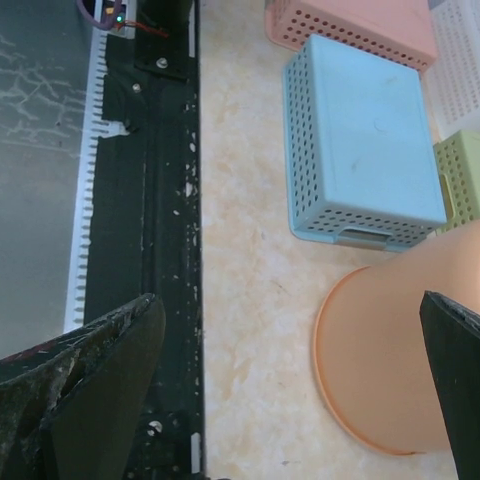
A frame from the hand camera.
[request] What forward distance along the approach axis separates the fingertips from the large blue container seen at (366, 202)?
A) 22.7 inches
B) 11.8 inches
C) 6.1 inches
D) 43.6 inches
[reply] B)
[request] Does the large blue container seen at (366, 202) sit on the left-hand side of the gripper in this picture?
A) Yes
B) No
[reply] B)
